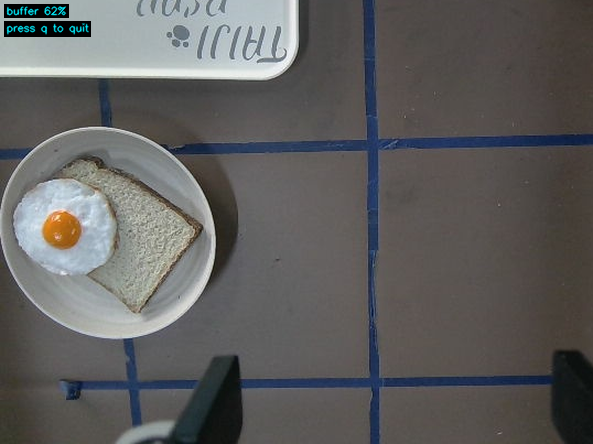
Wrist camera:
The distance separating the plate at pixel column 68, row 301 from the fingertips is 441 mm.
